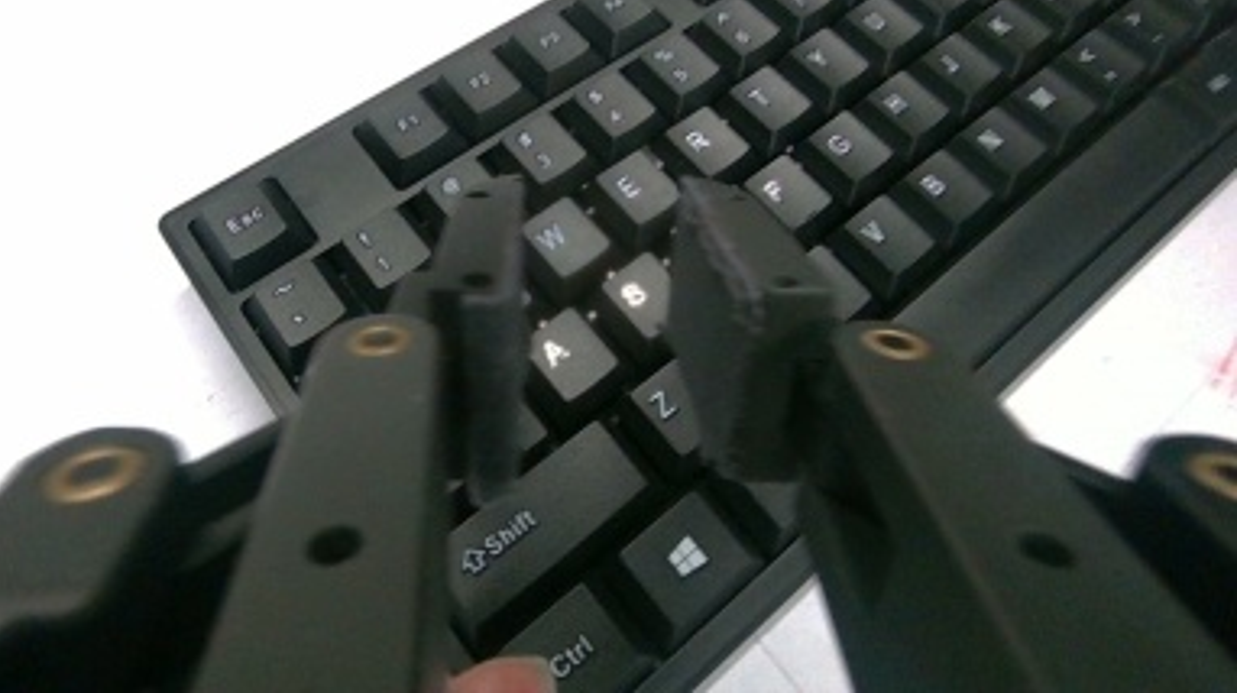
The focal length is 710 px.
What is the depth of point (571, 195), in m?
0.145
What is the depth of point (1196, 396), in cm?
14.7
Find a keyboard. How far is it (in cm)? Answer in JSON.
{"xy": [947, 79], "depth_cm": 15.5}
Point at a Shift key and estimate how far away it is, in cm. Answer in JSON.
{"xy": [529, 539], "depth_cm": 11.4}
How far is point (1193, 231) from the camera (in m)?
0.165
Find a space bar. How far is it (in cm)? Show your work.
Position in the image: (982, 299)
Edges: (1028, 201), (1086, 263)
Size in pixels = sqrt((1086 - 1028)^2 + (263 - 201)^2) = 85 px
True size: about 1.6 cm
Distance from the camera = focal length * true size / size in pixels = 710 * 1.6 / 85 = 13.4 cm
